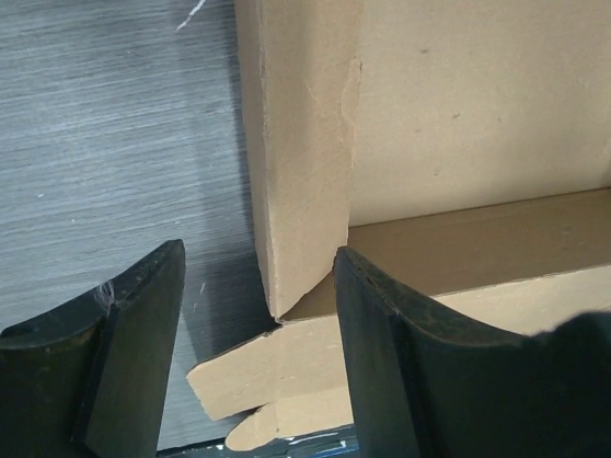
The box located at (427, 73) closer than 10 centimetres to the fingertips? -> No
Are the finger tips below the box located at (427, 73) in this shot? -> Yes
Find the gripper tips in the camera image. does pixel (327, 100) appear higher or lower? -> Higher
